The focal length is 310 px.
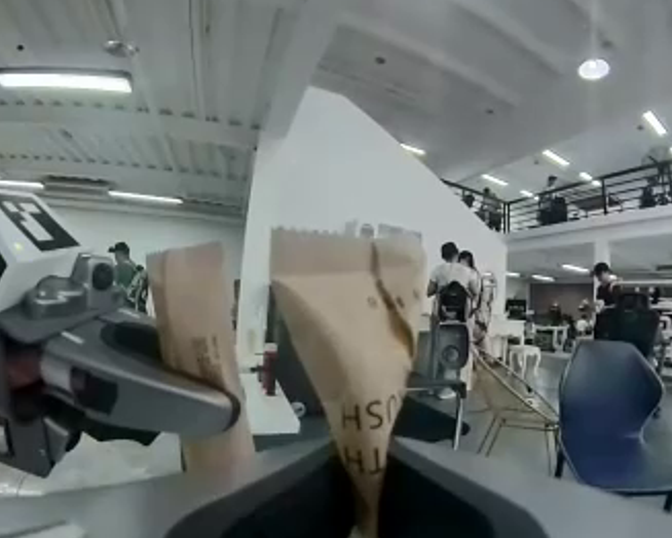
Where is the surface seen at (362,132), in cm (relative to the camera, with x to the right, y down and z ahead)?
(32.3, -178.0, 385.4)

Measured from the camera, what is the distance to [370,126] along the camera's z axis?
3.912 m

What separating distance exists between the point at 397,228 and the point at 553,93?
5.166 meters

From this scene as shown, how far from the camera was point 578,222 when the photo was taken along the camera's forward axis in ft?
15.891

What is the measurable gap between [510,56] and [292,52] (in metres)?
5.578

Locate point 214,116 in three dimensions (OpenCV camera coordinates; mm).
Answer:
(-1219, -1517, 2864)

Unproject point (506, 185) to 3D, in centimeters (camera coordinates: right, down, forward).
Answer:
(466.6, -236.8, 769.3)

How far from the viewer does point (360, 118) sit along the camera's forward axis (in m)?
3.868

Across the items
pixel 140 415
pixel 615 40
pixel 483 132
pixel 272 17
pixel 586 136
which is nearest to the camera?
pixel 140 415

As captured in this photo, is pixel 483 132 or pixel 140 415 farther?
pixel 483 132

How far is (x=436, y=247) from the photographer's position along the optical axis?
413.5 centimetres

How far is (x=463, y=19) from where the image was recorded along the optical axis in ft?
14.123

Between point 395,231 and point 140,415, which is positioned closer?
point 140,415

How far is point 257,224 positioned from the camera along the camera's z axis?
2795 mm

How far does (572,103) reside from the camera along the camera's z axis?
16.181ft

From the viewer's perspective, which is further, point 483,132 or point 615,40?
point 483,132

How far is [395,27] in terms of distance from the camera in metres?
4.715

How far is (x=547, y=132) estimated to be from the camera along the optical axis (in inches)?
219.09

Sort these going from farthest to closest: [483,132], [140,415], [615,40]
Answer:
[483,132] → [615,40] → [140,415]

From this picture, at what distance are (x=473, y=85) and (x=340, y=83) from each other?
2.880 m

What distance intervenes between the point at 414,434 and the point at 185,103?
10.444 feet

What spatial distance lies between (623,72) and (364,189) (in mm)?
5623

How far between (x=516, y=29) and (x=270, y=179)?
5.292 metres
